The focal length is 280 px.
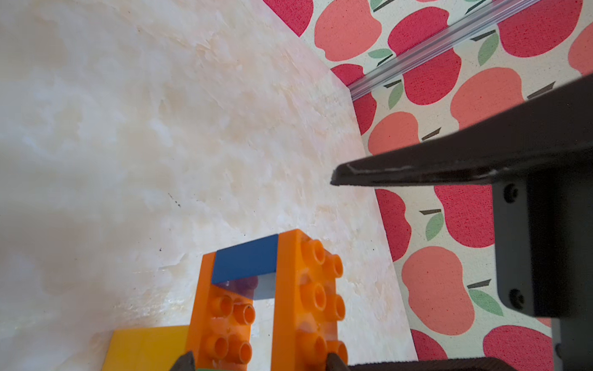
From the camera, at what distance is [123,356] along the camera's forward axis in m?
0.14

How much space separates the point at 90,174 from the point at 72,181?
0.041ft

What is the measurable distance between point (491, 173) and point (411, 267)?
27.70 inches

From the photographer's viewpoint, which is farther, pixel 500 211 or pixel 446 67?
pixel 446 67

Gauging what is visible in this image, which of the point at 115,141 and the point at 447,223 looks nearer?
the point at 115,141

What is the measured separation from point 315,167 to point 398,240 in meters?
0.40

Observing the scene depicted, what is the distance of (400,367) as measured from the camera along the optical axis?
0.11 metres

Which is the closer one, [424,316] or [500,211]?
[500,211]

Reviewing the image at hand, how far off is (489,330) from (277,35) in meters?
0.71

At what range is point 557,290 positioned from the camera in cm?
10.2

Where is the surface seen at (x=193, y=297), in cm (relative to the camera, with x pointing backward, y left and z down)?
(-21.0, 8.2, 8.3)

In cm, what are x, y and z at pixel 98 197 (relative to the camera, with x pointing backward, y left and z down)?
(-17.2, 13.2, 0.8)

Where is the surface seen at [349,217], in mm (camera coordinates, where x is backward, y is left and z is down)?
(-545, -96, 57)

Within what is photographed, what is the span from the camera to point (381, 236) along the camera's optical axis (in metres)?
0.68

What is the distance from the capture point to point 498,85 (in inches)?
28.03

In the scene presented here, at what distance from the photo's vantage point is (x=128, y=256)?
0.582 feet

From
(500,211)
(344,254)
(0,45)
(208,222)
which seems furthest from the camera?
(344,254)

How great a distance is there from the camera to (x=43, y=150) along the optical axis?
15.3 cm

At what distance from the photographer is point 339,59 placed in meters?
0.76

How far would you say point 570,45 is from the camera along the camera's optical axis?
0.66 metres

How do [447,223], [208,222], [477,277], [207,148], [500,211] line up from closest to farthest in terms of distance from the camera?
[500,211] < [208,222] < [207,148] < [477,277] < [447,223]

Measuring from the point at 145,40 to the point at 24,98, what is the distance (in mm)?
125

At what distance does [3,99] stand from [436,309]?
2.650 ft
